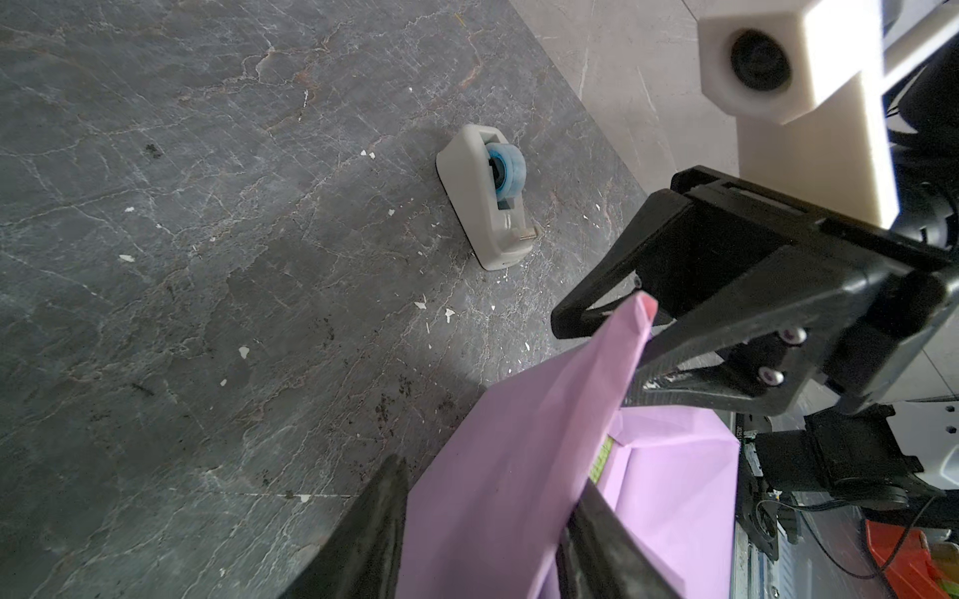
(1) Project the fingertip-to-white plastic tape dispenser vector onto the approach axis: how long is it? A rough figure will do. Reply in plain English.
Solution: Roughly 0.23 metres ahead of the tips.
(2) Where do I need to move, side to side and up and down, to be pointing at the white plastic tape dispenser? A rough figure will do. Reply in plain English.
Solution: I'd say 0.01 metres to the right and 0.02 metres up.
